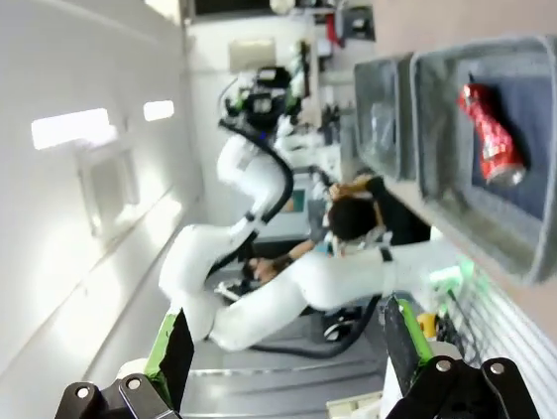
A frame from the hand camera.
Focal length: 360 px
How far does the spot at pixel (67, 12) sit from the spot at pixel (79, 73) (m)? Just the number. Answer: 0.53
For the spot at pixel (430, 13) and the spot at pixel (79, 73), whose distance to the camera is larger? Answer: spot at pixel (79, 73)
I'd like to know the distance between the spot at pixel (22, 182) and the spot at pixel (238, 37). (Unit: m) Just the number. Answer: 4.25
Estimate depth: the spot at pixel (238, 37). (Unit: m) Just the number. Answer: 5.10
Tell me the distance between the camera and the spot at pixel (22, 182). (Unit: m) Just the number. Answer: 1.76
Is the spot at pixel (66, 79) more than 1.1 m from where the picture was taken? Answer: yes
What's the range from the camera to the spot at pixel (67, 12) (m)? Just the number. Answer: 2.18
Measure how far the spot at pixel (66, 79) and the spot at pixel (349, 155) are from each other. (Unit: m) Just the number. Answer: 2.09
